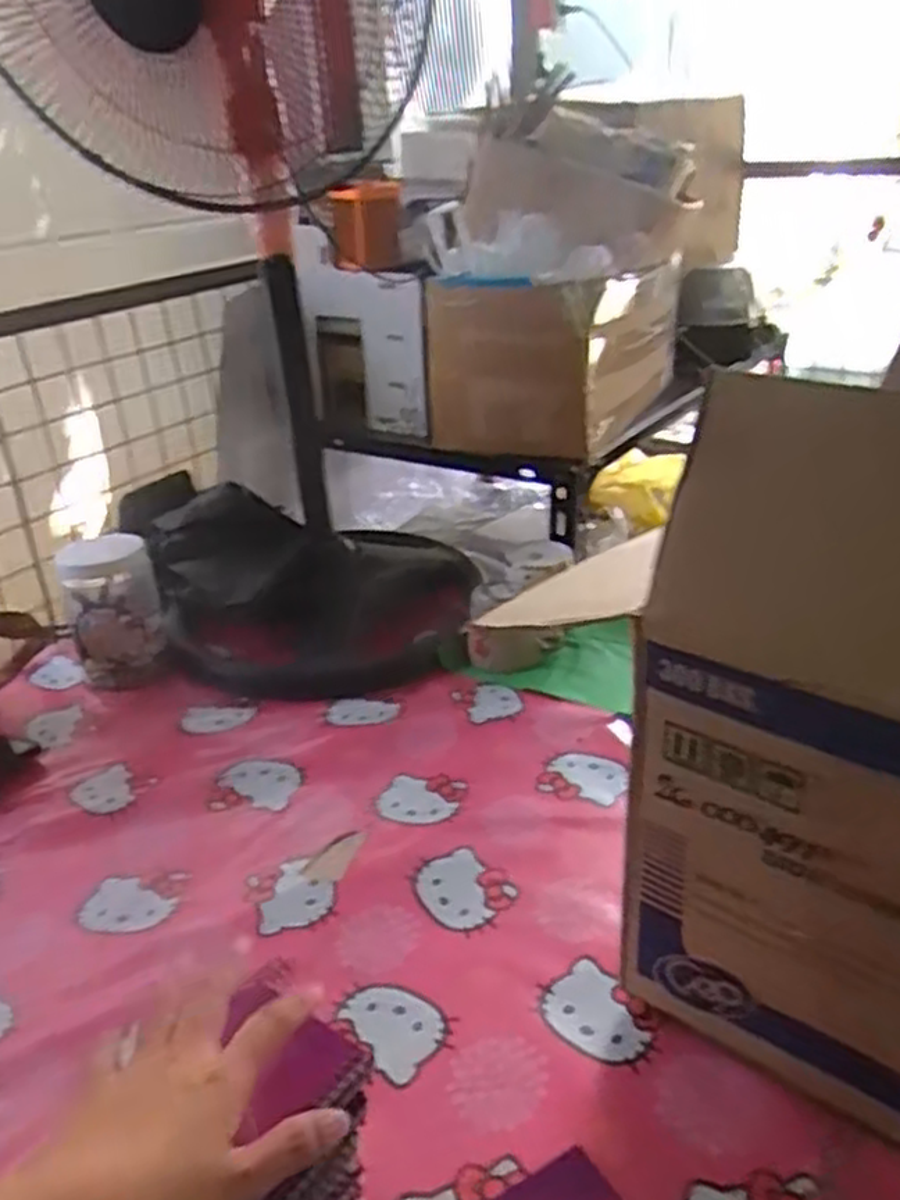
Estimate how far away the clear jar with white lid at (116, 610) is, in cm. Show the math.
Endpoints: (98, 536), (135, 687)
Real span ≈ 18.2 cm
Span in pixels = √((135 - 98)² + (687 - 536)²) = 155 px
Focal length ≈ 950 px
Depth = focal length × real span / span in pixels = 950 × 18.2 / 155 = 111.5 cm
